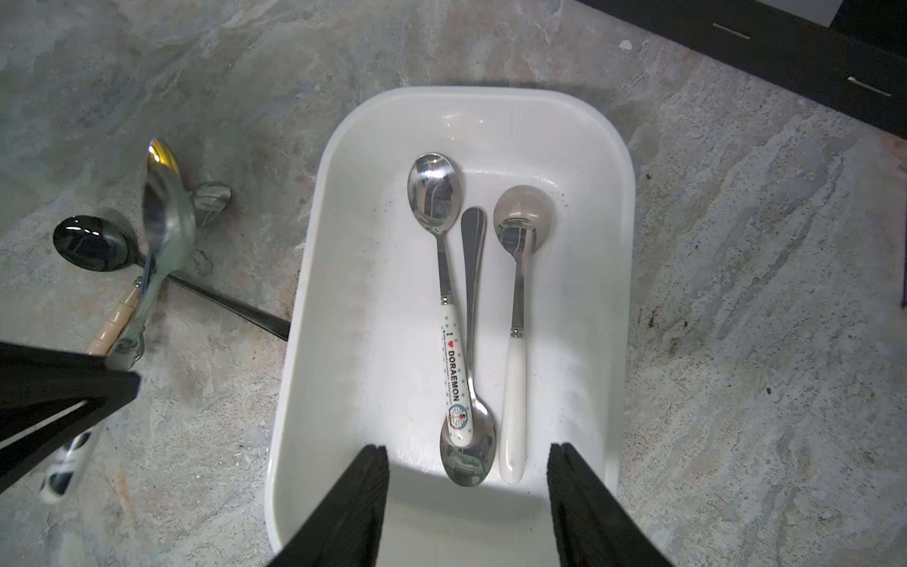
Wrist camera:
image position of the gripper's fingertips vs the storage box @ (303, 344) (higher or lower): Lower.
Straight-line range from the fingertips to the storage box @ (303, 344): 11.3 centimetres.
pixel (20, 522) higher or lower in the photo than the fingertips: Lower.
